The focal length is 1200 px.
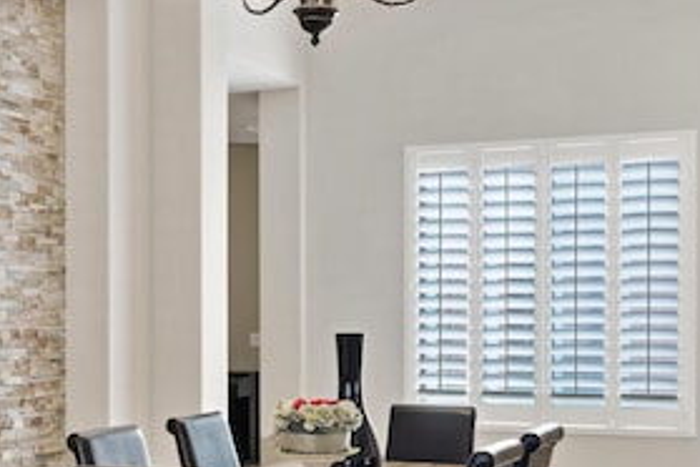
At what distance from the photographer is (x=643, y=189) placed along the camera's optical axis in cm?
732

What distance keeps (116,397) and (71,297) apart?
1.95 ft

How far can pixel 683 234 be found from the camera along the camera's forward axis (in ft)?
23.7

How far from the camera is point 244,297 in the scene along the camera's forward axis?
10.8 meters

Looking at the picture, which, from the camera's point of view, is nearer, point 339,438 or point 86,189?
point 339,438

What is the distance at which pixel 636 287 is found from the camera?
729 centimetres

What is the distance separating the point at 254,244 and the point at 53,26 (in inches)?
184

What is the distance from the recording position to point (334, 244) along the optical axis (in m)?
8.18

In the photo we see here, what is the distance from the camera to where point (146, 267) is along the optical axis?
21.9 feet

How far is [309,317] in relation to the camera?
824 centimetres

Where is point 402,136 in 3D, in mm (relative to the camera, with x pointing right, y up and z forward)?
(347, 635, 8036)

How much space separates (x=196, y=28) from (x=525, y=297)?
2617 millimetres

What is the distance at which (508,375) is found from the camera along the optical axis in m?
7.60

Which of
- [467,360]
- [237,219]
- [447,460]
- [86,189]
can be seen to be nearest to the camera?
[447,460]

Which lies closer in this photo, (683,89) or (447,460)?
(447,460)

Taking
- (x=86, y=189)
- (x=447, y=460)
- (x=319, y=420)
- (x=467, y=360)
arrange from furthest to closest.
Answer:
(x=467, y=360)
(x=86, y=189)
(x=447, y=460)
(x=319, y=420)

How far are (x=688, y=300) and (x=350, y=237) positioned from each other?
7.40 ft

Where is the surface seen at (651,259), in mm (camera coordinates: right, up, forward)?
(1801, -162, 7265)

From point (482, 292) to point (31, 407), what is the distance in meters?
2.97

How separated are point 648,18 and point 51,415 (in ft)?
13.9

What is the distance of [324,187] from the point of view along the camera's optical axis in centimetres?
824

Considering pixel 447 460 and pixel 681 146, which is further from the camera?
pixel 681 146

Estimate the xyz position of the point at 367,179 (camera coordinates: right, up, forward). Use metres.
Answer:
(0.12, 0.36, 8.12)
